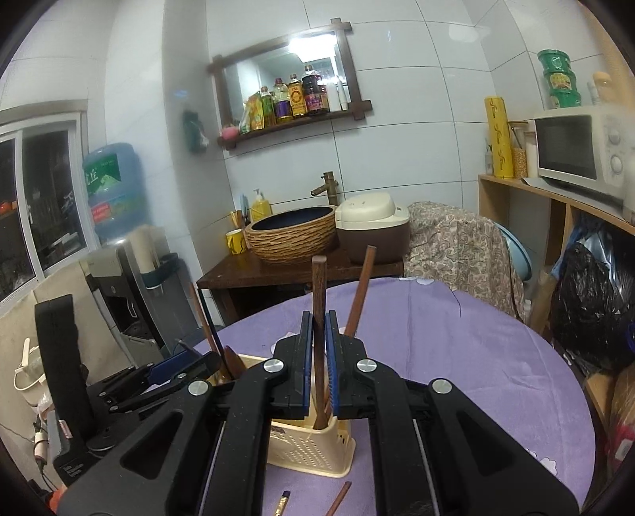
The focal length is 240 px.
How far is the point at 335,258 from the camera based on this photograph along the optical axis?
2.736ft

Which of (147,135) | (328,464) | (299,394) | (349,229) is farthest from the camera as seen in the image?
(147,135)

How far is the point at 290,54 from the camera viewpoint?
0.90 metres

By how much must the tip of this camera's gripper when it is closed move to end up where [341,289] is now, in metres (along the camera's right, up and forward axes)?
(0.055, -0.044, 0.449)

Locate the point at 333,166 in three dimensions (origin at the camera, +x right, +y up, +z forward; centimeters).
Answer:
(7.4, 42.2, 109.1)

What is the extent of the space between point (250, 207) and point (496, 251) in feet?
3.68

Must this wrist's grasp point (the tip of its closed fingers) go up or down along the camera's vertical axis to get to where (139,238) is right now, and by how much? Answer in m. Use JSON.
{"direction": "up", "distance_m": 0.100}

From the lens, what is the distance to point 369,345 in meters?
0.41

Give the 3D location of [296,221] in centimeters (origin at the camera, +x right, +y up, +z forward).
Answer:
(-9.5, 15.5, 107.5)

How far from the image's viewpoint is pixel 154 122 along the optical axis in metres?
0.73

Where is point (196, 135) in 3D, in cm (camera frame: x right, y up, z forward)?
(-52.4, 52.0, 86.7)

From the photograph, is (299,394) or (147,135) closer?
(299,394)

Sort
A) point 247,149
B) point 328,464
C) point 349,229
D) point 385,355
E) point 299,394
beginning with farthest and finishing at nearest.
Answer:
1. point 247,149
2. point 349,229
3. point 385,355
4. point 328,464
5. point 299,394

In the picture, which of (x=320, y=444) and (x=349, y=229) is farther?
(x=349, y=229)

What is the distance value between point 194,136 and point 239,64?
1.713 feet

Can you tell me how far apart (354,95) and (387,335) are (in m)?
1.00

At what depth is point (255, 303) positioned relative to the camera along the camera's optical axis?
1122 mm

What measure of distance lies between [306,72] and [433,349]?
111.6 cm

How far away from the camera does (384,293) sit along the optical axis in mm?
541

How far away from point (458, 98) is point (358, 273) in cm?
97.9

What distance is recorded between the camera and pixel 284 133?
106.8 centimetres

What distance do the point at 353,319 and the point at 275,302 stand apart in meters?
1.01

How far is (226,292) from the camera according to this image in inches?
36.06

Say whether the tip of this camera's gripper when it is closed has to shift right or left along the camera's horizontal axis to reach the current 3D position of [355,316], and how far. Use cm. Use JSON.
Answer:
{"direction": "right", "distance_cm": 2.8}

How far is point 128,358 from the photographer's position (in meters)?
0.88

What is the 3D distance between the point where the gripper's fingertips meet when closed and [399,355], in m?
0.31

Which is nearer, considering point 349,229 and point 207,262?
point 349,229
